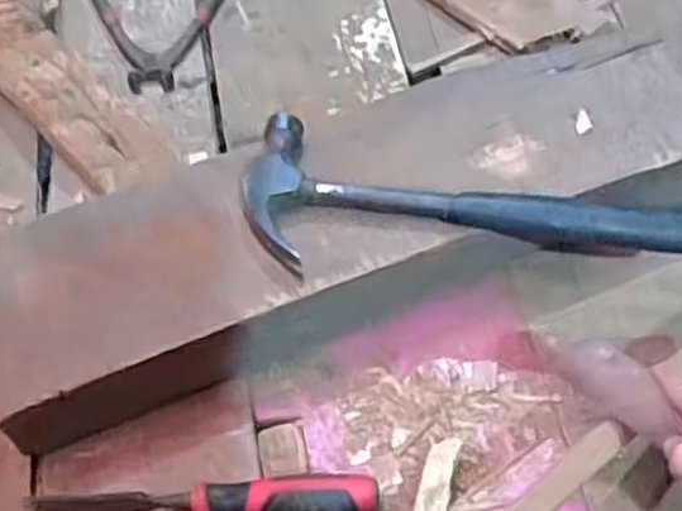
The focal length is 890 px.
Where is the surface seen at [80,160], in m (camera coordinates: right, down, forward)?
(-0.218, -0.080, 0.747)

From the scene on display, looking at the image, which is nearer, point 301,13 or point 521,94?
point 521,94

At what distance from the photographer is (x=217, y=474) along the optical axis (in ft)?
2.06

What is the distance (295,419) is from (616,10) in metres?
0.51

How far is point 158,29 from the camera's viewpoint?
2.869 feet

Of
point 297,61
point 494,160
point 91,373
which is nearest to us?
point 91,373

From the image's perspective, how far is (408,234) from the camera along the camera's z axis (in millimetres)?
626

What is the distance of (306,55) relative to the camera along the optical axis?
0.86 m

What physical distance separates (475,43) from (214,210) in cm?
34.9

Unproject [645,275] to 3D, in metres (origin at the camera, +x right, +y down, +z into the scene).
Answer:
(0.244, 0.016, 0.709)

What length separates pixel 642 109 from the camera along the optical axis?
68.3cm

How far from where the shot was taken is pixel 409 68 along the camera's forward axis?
854 millimetres

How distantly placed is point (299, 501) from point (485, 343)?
196mm

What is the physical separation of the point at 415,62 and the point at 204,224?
32.0cm

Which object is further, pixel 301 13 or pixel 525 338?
pixel 301 13

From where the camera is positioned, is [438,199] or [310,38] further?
[310,38]

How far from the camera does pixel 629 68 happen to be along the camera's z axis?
0.70 m

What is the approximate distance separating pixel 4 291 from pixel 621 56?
20.01 inches

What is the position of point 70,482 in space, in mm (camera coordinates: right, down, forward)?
(-194, 163, 638)

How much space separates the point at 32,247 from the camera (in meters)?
0.65

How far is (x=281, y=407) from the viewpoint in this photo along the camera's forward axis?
2.184 ft

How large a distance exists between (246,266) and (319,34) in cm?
33.7

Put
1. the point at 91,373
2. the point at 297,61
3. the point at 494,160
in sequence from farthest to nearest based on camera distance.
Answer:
the point at 297,61 → the point at 494,160 → the point at 91,373
